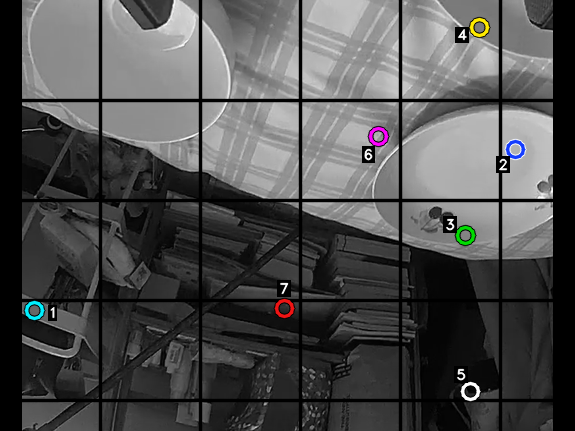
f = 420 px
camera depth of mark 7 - 100.2cm
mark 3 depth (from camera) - 39.5cm
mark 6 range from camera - 31.5cm
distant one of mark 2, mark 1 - mark 1
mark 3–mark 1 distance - 68.3cm
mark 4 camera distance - 19.5cm
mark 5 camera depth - 91.9cm
